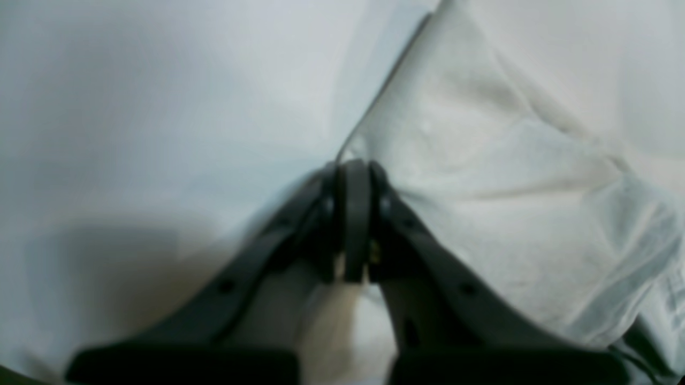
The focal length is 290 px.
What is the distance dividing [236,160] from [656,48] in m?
0.236

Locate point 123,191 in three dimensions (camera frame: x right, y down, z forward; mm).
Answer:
(-73, -1, 94)

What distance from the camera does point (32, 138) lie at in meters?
0.080

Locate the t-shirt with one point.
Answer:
(514, 214)

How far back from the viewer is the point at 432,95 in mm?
117

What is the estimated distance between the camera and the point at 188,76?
8.9cm

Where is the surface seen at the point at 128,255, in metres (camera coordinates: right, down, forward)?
(-0.078, 0.021, 0.102)

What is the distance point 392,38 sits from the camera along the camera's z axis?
0.366ft

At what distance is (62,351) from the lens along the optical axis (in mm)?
106

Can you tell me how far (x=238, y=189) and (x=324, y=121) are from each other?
0.040 m

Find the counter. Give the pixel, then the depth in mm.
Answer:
[134, 134], 89 mm

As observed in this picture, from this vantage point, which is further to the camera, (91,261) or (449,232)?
(449,232)

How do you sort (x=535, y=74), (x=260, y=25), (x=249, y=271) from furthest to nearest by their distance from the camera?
1. (x=535, y=74)
2. (x=260, y=25)
3. (x=249, y=271)

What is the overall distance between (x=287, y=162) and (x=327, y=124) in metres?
0.021

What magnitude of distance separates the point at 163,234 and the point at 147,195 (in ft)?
0.051

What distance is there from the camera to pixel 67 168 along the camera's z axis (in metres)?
0.086

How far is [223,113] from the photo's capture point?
0.314 feet

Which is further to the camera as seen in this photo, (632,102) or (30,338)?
(632,102)

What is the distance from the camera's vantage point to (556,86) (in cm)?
14.9
